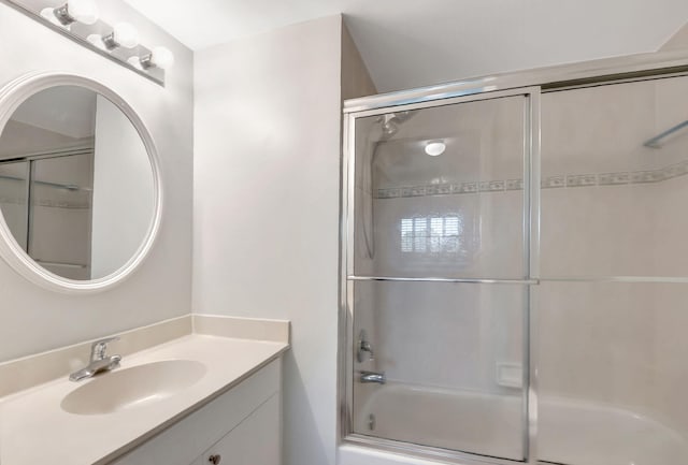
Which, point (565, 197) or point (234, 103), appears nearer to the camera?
point (234, 103)

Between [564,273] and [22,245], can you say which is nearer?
[22,245]

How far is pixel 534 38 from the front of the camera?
1561mm

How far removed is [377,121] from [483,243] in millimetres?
943

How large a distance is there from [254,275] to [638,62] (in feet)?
6.04

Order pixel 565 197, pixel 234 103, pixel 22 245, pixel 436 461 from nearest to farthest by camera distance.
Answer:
1. pixel 22 245
2. pixel 436 461
3. pixel 234 103
4. pixel 565 197

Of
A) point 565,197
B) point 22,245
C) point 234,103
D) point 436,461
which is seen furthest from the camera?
point 565,197

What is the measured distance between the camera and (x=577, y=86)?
1.25m

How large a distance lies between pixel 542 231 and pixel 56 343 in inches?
98.0

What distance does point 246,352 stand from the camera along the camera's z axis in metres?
1.29

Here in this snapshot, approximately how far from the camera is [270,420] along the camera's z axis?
4.11 feet

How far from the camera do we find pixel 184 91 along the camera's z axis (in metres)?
1.57

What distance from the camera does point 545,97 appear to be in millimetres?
1400

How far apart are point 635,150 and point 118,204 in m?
2.73

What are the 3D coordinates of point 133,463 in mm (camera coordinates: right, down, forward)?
(-507, 557, 708)

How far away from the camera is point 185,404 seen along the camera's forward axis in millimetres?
858

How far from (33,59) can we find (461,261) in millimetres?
2031

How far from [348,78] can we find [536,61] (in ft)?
3.97

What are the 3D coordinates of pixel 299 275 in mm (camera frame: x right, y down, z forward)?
(-216, 208, 1420)

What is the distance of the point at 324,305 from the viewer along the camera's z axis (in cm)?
138

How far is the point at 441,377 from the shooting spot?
75.0 inches

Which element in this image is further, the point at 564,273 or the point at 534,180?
the point at 564,273

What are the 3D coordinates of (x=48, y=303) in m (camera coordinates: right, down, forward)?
(-1.02, 0.24, 1.01)
